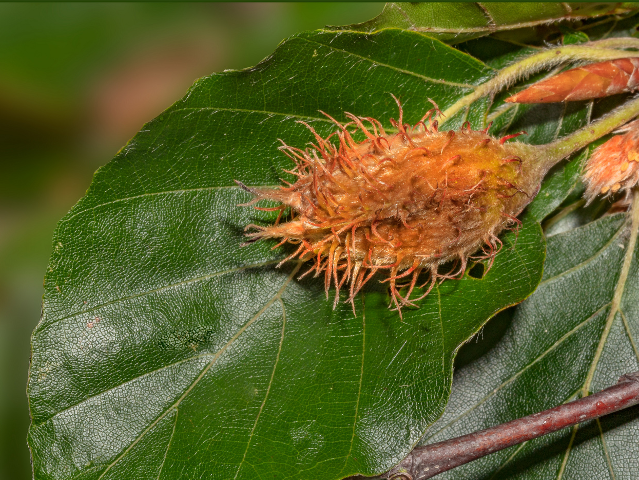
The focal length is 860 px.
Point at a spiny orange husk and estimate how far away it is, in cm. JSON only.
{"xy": [397, 203], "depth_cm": 7.5}
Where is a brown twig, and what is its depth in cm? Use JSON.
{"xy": [580, 406], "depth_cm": 8.4}
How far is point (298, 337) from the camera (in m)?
0.091
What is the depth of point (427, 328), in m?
0.088
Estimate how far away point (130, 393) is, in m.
0.089
